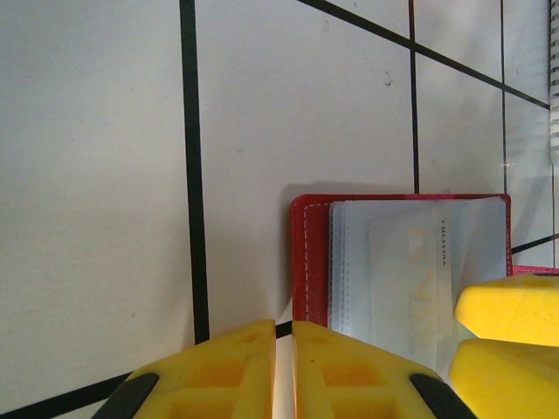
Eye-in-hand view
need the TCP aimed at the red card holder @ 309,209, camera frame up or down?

Up.

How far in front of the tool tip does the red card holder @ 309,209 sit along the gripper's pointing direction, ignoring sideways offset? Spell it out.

Two centimetres.

